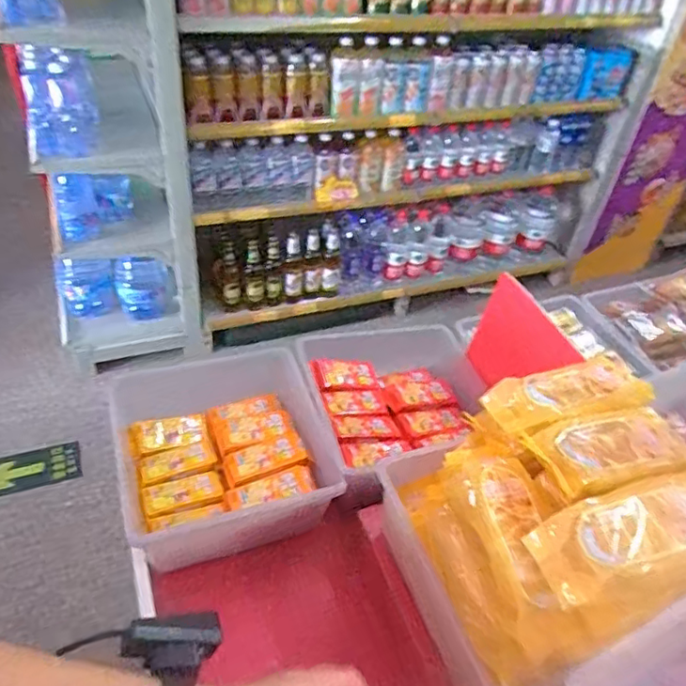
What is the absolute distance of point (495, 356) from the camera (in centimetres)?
102.3

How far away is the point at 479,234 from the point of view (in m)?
2.35

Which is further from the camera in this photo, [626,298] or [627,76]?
[627,76]

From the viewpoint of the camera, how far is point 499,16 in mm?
1736

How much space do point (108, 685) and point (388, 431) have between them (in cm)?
62.0

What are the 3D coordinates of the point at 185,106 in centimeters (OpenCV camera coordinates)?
(-44.6, -67.0, 165.8)

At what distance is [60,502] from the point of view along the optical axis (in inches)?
66.29

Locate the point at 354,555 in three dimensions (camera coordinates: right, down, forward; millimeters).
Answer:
(17, 307, 842)

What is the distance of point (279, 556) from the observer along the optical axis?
2.843 feet

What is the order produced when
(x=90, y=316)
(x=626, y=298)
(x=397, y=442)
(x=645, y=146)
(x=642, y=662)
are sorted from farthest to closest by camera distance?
(x=645, y=146), (x=90, y=316), (x=626, y=298), (x=397, y=442), (x=642, y=662)

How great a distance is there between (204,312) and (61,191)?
62.2 centimetres

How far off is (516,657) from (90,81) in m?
1.80

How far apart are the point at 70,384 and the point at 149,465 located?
49.56 inches

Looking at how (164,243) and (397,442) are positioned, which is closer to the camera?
(397,442)

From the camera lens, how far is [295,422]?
0.96m

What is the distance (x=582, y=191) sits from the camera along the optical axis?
2352mm

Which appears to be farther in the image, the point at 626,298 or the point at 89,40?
the point at 89,40

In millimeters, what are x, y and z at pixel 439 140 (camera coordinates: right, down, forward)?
(323, -680, 1963)

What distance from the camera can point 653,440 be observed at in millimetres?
651

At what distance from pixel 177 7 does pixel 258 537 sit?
4.214 ft

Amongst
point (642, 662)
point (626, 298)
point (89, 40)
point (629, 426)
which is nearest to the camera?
point (642, 662)

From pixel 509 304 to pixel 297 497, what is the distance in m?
0.47

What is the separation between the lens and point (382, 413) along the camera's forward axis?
1.00 m
